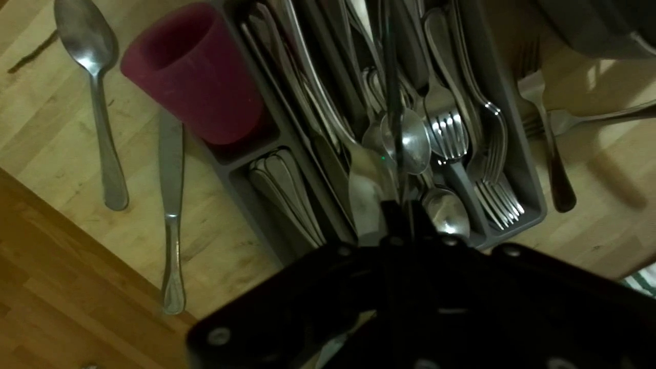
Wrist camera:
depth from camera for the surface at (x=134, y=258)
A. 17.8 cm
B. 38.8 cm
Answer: B
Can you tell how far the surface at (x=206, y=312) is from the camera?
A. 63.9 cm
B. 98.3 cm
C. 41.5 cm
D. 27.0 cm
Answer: C
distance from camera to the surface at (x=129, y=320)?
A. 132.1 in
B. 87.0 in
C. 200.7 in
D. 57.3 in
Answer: D
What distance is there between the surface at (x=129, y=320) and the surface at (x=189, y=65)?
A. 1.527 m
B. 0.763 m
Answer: A
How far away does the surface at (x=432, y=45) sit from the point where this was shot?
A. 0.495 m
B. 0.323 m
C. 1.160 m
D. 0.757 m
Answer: B
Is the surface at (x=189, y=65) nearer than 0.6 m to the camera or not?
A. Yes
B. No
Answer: A
